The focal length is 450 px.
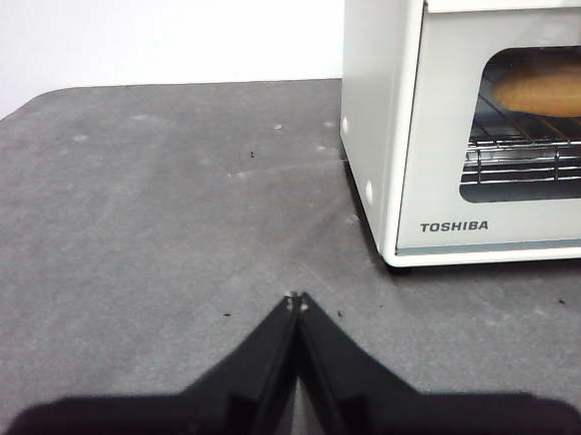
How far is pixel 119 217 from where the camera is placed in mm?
390

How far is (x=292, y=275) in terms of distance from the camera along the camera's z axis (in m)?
0.317

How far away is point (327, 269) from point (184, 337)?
0.108m

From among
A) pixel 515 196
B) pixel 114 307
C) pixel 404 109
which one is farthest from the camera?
pixel 114 307

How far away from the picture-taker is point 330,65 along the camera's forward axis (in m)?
0.707

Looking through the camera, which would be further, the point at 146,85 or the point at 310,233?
the point at 146,85

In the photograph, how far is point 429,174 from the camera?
0.252 meters

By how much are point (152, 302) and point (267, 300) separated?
0.075 meters

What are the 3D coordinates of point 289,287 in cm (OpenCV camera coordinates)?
(-0.1, 4.8, 30.8)

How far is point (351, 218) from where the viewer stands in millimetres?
375

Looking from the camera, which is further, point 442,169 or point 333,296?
point 333,296

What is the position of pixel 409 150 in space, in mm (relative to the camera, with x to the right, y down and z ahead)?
(64, -36, 244)

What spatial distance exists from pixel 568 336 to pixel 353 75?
23.3 cm

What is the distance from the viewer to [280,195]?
412 mm

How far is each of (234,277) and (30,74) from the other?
58.3 centimetres

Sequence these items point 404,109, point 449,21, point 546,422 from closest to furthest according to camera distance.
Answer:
1. point 546,422
2. point 449,21
3. point 404,109

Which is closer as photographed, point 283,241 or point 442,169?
point 442,169

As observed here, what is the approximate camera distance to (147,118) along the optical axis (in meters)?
0.589

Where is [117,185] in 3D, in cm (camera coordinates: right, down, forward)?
(-16.6, -3.1, 43.8)

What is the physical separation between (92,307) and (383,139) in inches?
8.39

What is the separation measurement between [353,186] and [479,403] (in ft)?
1.221

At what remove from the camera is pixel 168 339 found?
272 mm

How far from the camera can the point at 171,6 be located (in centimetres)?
65.4
